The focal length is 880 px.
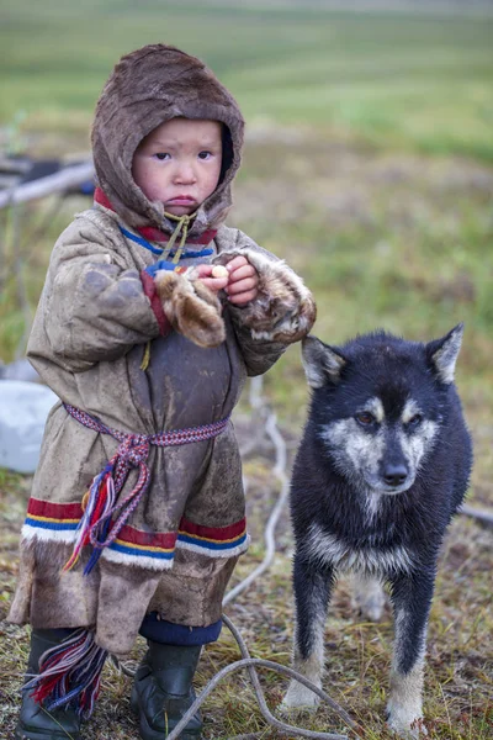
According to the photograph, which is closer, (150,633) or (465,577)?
(150,633)

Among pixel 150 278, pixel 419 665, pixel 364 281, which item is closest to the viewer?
pixel 150 278

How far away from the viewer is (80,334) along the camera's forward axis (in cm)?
232

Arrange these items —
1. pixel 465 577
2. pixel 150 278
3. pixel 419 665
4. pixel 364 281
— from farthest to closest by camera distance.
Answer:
pixel 364 281
pixel 465 577
pixel 419 665
pixel 150 278

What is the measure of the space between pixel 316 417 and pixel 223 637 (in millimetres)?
1018

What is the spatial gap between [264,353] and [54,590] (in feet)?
3.00

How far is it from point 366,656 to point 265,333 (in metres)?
1.55

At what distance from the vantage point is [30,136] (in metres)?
9.56

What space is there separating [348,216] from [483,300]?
2.07 m

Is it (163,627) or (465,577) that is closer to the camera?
(163,627)

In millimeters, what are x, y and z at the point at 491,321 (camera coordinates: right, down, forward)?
(2186, -435, 7820)

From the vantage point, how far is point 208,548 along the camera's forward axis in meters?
2.67

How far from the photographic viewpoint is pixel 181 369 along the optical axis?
2.44 meters

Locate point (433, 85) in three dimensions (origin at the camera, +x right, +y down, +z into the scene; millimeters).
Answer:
(2260, -3439, 10594)

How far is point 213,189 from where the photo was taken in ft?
8.52

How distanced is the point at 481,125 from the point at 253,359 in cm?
910

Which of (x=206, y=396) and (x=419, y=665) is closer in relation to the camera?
(x=206, y=396)

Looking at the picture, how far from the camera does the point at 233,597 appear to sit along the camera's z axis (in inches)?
146

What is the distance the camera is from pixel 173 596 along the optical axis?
2.67 metres

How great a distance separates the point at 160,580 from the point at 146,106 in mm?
1383

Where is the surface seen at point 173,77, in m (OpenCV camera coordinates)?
(-0.20, -0.81, 2.42)

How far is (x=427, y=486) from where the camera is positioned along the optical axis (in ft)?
9.59

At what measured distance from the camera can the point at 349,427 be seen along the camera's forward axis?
2803 millimetres
